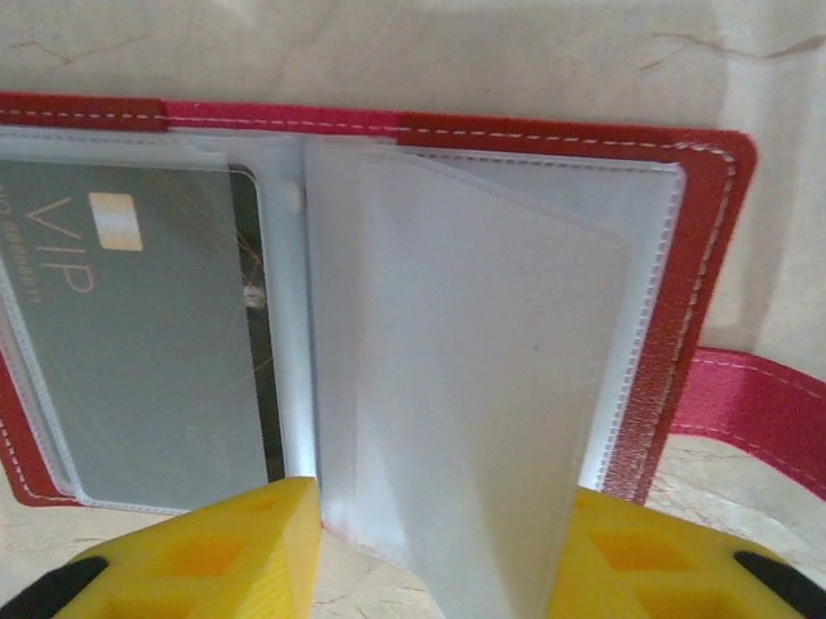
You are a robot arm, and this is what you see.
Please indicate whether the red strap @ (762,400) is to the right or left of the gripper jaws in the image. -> right
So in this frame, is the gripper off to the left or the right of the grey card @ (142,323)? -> right
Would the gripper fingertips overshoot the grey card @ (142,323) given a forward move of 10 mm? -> nope
